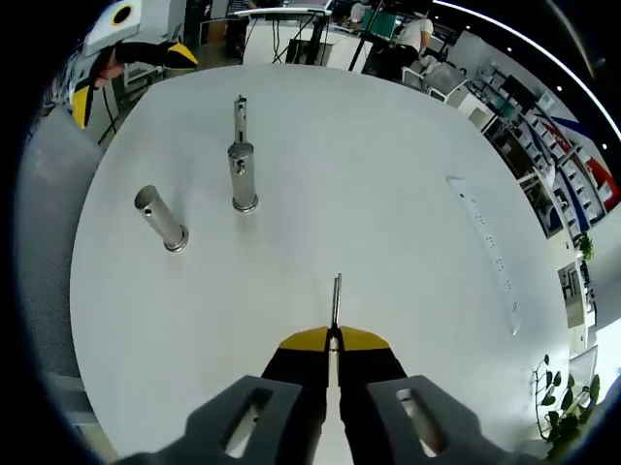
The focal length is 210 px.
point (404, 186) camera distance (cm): 26
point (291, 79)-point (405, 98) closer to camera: point (291, 79)
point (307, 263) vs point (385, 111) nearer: point (307, 263)
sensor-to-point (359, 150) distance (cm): 27
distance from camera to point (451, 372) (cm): 16
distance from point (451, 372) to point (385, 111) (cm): 47
